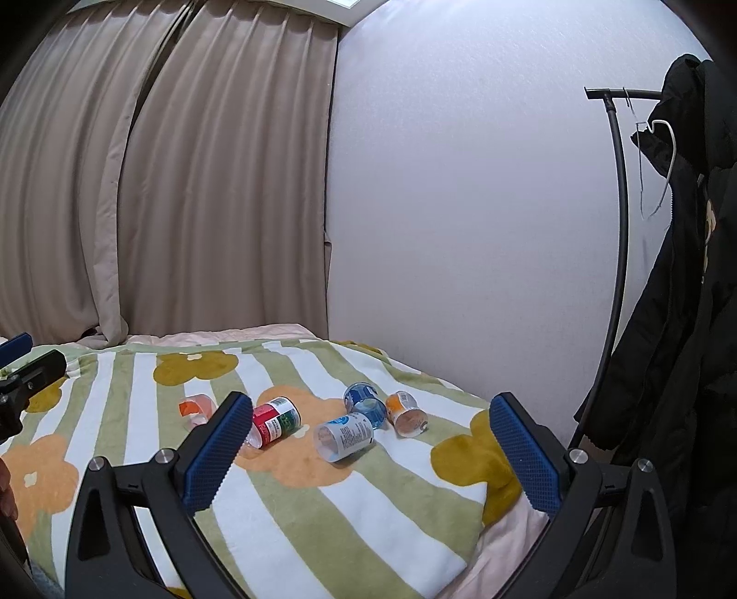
Question: Please report the distance between the lens and the small orange cup located at column 406, row 413. Reply in plain English. If something is missing from the image, reply absent.
Answer: The small orange cup located at column 406, row 413 sits about 46.0 cm away.

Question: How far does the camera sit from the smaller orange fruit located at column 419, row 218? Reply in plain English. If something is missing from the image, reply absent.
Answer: absent

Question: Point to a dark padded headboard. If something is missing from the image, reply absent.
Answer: absent

Question: Point to a white-and-blue cup, then give the depth in centimeters. If something is missing from the image, reply absent.
Answer: column 346, row 436, 36.7 cm

Question: Find the red-and-green cup. Give the pixel, then the depth in centimeters. If something is missing from the image, reply absent.
Answer: column 271, row 421, 41.4 cm

Question: Given the point at column 512, row 176 and the point at column 436, row 148, return the one closer to the camera. Reply in plain English.
Answer: the point at column 512, row 176

